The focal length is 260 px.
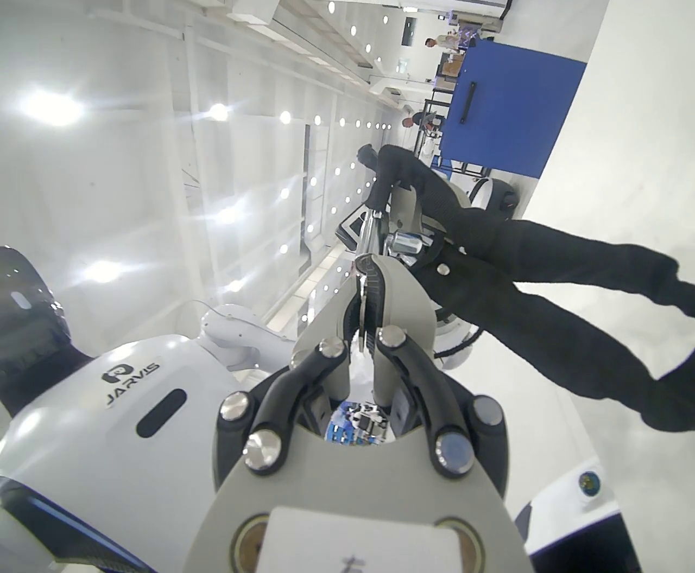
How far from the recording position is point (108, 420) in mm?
275

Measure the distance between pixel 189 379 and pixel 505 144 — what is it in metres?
1.151

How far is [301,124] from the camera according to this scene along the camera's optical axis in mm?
4698

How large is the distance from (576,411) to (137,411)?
0.512 meters

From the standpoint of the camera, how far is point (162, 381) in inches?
13.34

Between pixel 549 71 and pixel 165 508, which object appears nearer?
pixel 165 508

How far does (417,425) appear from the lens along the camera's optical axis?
0.071 metres

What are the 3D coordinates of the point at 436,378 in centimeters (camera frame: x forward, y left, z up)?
(7.2, -2.4, -3.0)

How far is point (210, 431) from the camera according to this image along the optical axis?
1.108ft

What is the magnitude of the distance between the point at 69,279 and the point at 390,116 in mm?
6192

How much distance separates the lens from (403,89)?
5.518 meters

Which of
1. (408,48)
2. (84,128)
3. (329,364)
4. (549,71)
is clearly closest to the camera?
(329,364)

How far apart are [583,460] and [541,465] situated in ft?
0.195

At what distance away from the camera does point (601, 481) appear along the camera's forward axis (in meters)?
0.202

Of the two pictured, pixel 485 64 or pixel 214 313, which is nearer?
pixel 214 313

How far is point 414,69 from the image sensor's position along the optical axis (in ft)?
17.314

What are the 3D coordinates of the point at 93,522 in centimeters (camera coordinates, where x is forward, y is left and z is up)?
(22.6, 26.9, -26.3)
